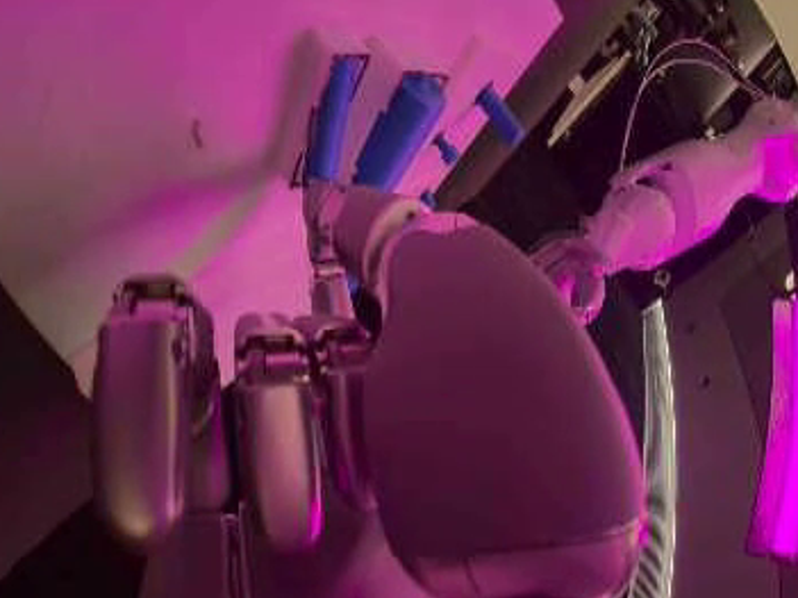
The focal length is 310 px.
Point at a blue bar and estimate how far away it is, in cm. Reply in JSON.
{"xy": [419, 101], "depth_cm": 12.1}
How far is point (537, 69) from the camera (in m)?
0.32
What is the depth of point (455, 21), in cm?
13.8
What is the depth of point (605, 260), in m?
0.32
